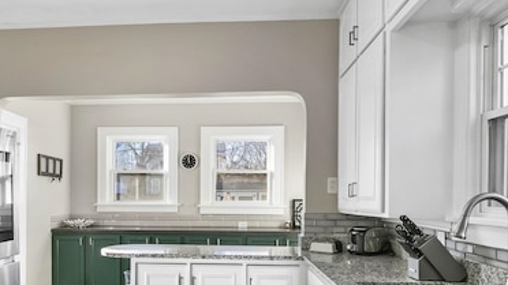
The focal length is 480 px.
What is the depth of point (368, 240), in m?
3.139
